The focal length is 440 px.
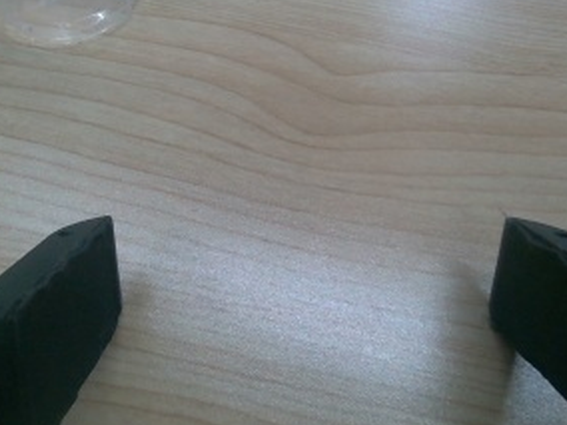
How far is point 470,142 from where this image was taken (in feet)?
0.412

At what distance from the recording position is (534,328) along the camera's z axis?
7.9 cm

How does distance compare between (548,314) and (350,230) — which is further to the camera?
(350,230)

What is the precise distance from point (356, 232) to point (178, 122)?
0.060 metres

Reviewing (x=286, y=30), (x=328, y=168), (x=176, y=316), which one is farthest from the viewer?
(x=286, y=30)

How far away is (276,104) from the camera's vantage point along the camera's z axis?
130 mm

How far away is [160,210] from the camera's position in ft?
0.368

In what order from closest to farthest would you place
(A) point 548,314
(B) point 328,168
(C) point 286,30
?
(A) point 548,314, (B) point 328,168, (C) point 286,30

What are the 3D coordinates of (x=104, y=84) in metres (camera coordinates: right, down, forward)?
(-0.055, -0.039, 0.131)

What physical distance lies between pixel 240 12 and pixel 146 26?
32 mm

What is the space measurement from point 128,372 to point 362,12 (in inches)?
5.22

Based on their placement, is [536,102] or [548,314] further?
[536,102]

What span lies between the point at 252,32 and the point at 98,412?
11.9cm

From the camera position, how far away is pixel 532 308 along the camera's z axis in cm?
8.0

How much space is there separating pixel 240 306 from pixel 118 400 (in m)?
0.033

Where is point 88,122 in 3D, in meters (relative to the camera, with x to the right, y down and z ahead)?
(-0.057, -0.026, 0.125)

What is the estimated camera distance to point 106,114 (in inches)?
4.96

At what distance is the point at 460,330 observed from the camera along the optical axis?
101 millimetres

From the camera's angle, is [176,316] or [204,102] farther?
[204,102]

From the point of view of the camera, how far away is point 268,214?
113 mm

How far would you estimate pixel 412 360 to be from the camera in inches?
3.83

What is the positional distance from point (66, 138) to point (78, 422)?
76mm

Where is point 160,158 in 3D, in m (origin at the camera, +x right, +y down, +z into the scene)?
(-0.034, -0.015, 0.120)
